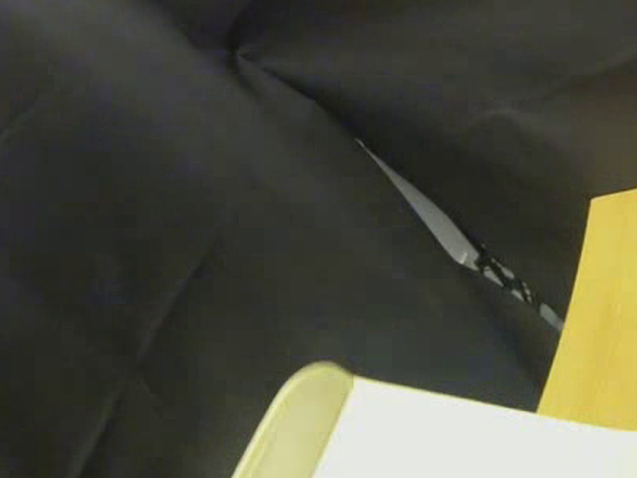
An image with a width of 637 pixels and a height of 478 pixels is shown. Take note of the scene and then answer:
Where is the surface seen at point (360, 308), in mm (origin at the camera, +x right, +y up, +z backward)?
(68, -127, -838)

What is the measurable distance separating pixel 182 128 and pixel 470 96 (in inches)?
16.74

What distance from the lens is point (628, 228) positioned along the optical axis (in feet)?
2.007

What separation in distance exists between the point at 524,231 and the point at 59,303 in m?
0.767

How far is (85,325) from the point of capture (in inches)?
25.05

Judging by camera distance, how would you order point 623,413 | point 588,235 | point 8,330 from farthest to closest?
1. point 588,235
2. point 8,330
3. point 623,413

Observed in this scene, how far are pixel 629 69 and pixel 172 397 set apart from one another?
0.793 metres

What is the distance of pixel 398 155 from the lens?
0.920m

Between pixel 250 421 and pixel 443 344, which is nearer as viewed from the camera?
pixel 250 421

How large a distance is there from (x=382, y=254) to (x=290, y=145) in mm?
256

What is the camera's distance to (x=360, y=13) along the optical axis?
2.284ft

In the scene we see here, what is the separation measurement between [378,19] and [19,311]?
665 millimetres

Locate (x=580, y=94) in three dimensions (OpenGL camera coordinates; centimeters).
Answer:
(34.4, 24.9, -62.4)

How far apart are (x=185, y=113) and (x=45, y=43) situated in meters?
0.280

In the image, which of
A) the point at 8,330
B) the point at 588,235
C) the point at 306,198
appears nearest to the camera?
the point at 8,330

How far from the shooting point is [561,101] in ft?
2.133

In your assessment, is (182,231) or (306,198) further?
(306,198)

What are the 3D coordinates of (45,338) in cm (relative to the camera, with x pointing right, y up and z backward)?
(-35.3, -12.9, -60.1)

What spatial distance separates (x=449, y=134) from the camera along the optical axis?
2.684 ft

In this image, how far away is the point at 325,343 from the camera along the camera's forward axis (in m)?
0.796

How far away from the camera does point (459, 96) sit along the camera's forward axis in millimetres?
745

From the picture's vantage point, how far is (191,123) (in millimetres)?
787

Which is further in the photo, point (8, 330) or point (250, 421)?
point (250, 421)
